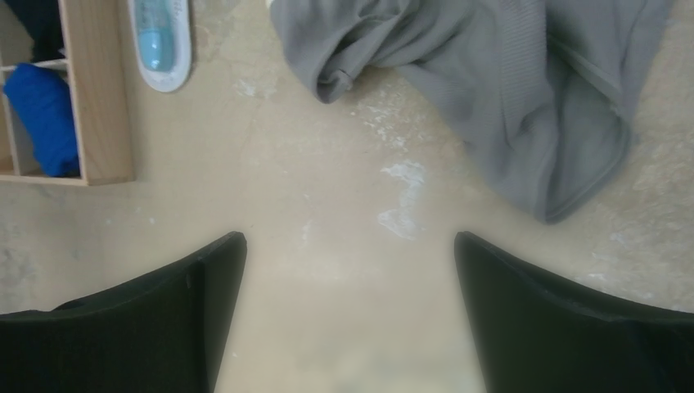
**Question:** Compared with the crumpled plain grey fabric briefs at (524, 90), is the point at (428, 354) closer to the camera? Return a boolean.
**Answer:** False

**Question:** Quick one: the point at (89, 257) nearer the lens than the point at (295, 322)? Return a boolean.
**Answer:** False

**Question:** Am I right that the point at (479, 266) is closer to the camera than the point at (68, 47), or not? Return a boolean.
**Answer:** True

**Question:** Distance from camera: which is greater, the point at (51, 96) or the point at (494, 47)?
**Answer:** The point at (51, 96)

